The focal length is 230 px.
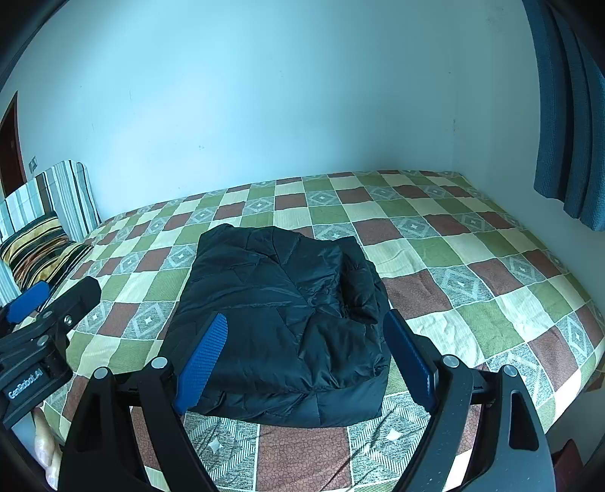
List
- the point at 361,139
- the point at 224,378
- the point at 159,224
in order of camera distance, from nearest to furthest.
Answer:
the point at 224,378 → the point at 159,224 → the point at 361,139

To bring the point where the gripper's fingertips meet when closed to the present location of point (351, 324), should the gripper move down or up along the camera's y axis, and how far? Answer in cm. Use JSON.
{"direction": "down", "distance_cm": 3.3}

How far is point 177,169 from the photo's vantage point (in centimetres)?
85.7

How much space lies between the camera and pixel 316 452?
0.177m

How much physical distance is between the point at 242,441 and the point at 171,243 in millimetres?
571

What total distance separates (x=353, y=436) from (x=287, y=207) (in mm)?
597

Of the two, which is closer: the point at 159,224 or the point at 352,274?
the point at 352,274

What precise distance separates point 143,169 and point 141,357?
36.42 inches

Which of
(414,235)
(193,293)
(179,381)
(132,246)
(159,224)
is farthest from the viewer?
(159,224)

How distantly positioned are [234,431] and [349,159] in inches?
36.47

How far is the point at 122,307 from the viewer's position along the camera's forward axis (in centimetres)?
39.6

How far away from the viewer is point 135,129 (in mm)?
725

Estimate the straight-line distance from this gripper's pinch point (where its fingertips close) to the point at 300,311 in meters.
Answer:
0.115

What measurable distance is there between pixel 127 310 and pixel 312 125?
2.790 ft

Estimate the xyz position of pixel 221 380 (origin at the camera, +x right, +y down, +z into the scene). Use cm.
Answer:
(-8.1, 12.2, 18.9)

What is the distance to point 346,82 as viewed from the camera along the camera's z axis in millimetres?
703

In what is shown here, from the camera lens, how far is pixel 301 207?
2.203 feet

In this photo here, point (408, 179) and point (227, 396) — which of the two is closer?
point (227, 396)

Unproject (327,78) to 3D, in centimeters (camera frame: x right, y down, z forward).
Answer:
(8.1, -66.1, 69.4)

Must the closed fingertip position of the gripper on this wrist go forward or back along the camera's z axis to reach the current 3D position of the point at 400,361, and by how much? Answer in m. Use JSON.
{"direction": "back", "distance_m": 0.041}

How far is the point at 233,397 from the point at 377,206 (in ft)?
1.931

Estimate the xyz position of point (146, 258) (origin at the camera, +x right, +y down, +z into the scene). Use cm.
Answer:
(-45.7, 1.3, 55.1)

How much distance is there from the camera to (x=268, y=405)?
19.3 centimetres

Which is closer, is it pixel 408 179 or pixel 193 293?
pixel 193 293

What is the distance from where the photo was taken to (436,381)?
0.063 m

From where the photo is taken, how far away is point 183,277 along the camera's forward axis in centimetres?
46.9

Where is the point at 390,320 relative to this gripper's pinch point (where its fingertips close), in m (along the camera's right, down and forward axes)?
(0.040, -0.004, -0.024)
